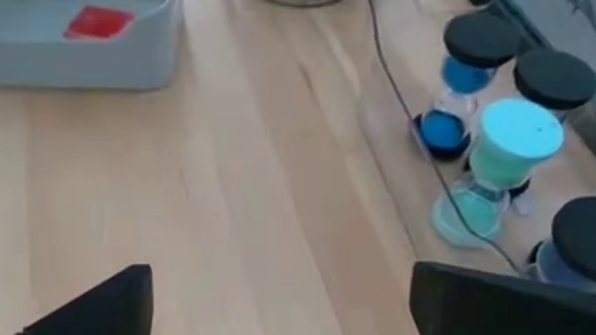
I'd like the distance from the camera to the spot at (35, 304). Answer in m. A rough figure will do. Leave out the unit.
0.32
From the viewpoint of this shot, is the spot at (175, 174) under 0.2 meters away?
no
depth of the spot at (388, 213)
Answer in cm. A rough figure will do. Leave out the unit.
39
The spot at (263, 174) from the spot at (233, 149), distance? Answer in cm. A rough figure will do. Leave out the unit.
3
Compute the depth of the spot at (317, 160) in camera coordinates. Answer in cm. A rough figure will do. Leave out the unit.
42
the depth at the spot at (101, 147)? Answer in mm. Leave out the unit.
408
